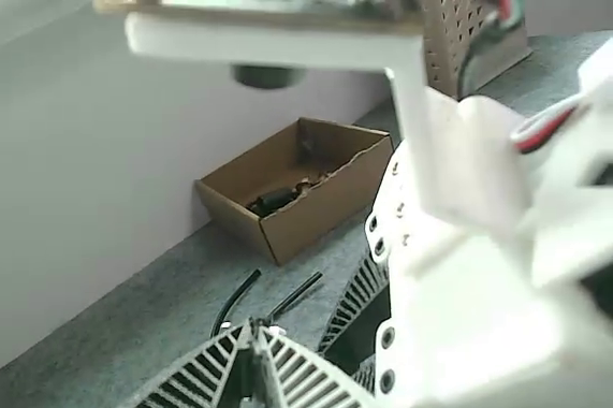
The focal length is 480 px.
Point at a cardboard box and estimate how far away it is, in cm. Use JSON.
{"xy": [314, 147], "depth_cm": 56.1}
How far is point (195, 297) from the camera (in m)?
0.434
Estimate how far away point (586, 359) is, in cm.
8.2
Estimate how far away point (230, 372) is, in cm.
10.4
